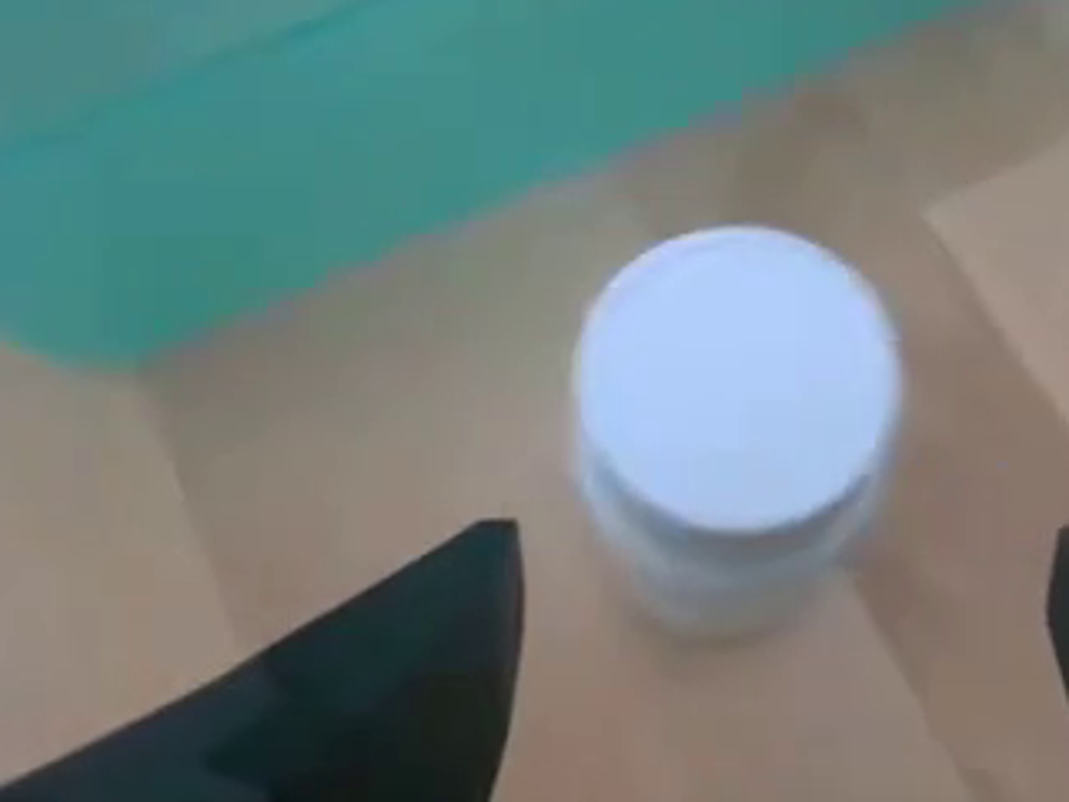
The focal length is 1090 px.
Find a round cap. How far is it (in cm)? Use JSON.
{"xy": [736, 352], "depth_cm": 11.6}
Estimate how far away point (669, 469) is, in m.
0.11
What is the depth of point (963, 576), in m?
0.18
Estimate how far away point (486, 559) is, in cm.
9.3
